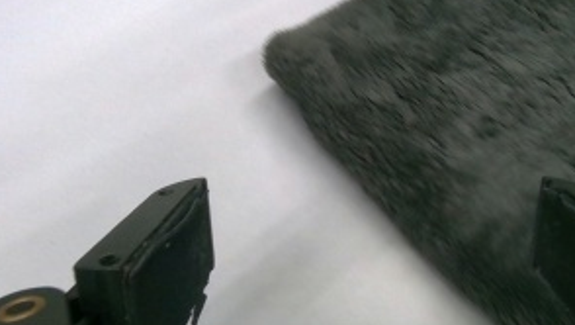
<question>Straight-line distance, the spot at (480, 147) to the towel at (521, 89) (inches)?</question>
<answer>1.4 inches</answer>
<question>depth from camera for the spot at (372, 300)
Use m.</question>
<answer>0.143 meters</answer>
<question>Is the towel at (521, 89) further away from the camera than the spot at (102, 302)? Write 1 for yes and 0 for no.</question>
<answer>1</answer>
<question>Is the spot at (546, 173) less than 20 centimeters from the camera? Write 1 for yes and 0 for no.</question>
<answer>1</answer>
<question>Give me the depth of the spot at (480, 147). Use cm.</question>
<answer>15.0 centimeters</answer>
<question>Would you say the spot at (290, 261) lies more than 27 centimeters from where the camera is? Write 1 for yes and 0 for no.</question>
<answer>0</answer>
